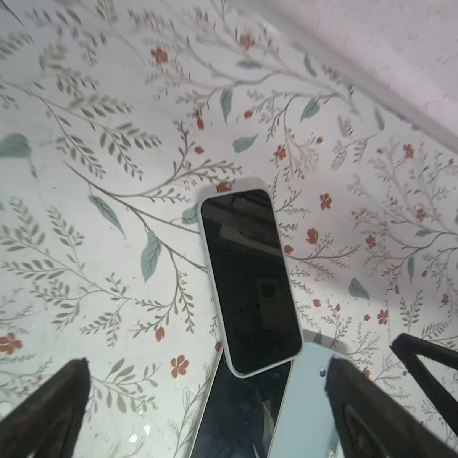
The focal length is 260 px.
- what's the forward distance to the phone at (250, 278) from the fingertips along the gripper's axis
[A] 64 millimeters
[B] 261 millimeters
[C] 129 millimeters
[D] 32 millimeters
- [C] 129 millimeters
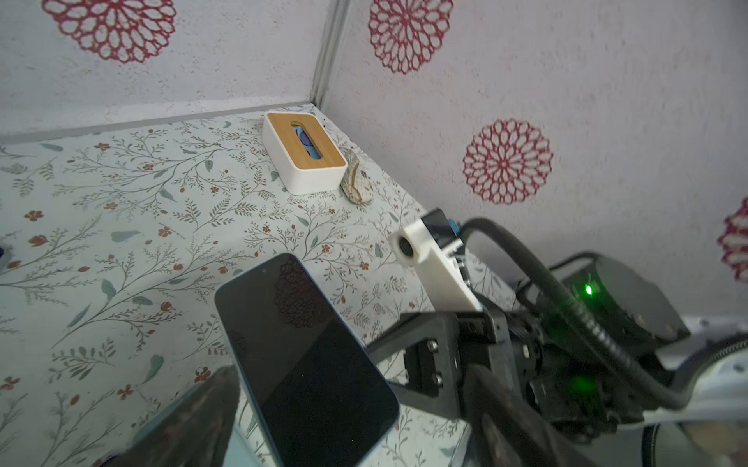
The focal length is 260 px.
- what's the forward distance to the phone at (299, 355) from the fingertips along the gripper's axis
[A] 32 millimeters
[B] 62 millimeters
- [B] 62 millimeters
